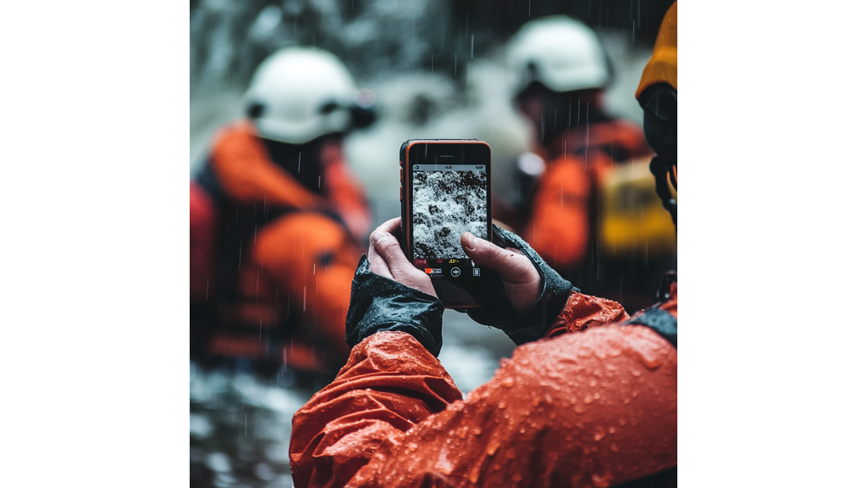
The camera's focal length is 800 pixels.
Give the depth of the white helmet at column 300, row 96 relative to the camera.
a: 1.91 m
b: 1.34 m

a

For a two-finger grasp, how wide is the white helmet at column 300, row 96?
a: 0.23 m
b: 0.34 m
c: 0.10 m
d: 0.15 m

a

